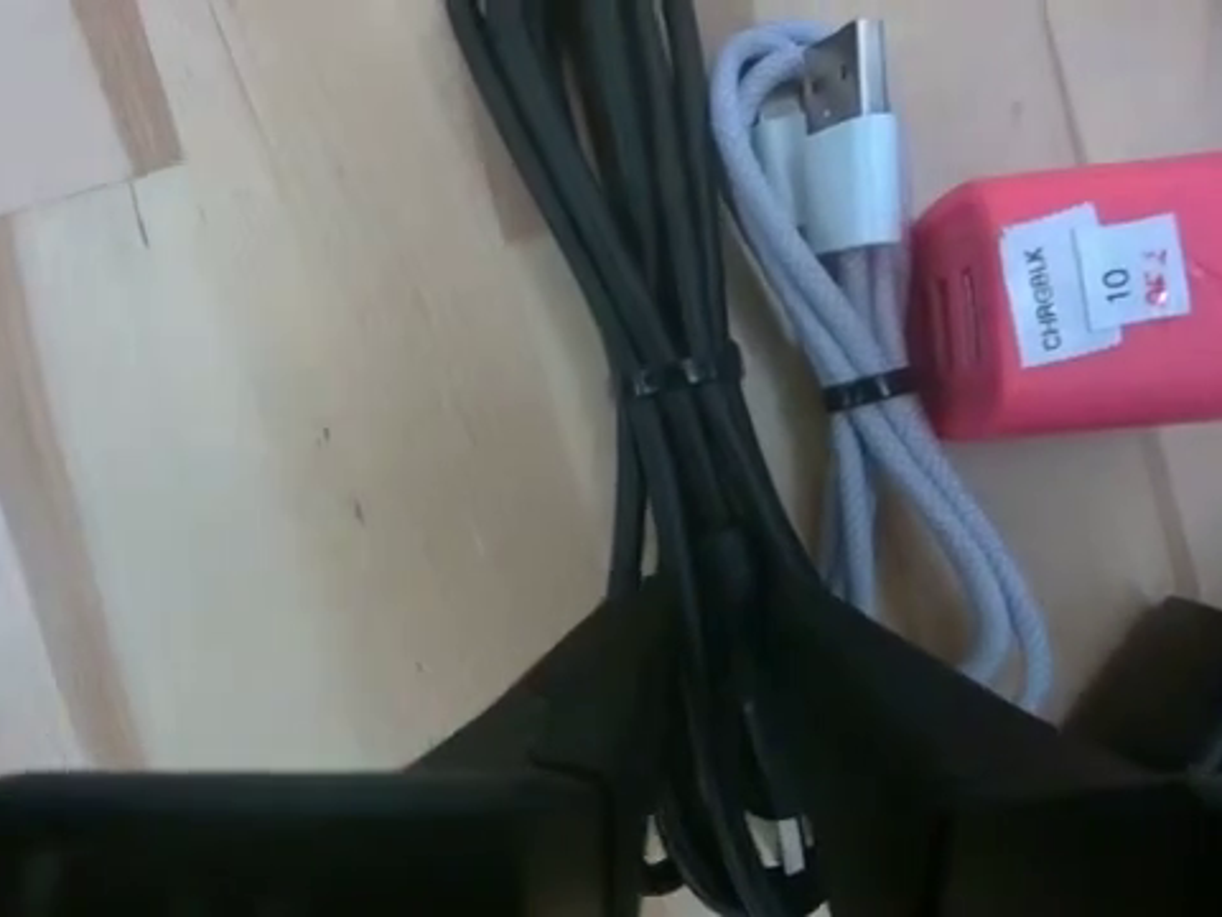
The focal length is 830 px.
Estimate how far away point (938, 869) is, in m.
0.061
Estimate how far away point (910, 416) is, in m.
0.109
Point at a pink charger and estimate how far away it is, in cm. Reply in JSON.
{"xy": [1121, 306], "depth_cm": 9.2}
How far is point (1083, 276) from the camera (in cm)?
9.2
